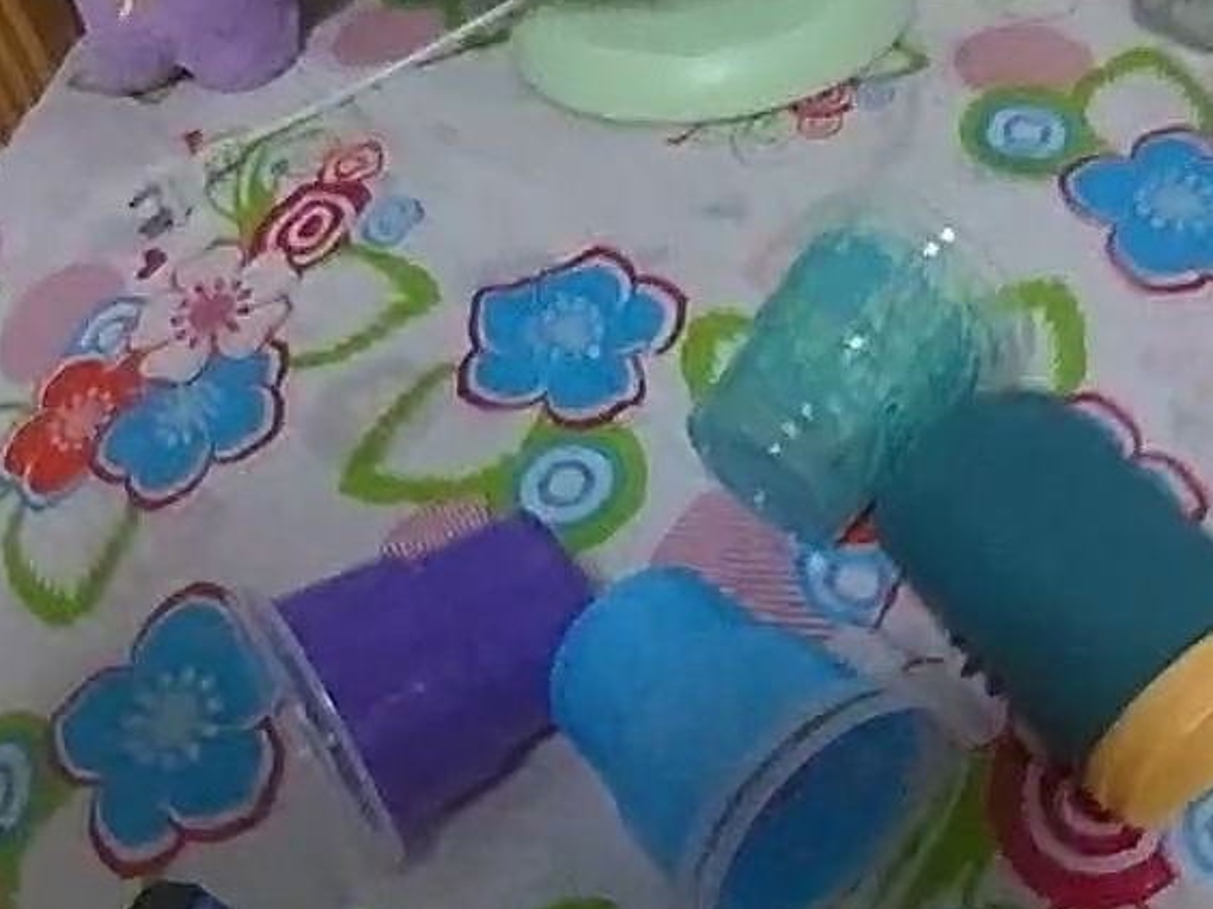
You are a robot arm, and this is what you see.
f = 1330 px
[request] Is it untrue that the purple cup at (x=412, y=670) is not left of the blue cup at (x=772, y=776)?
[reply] Yes
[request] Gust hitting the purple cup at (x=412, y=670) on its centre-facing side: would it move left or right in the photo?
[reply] Left
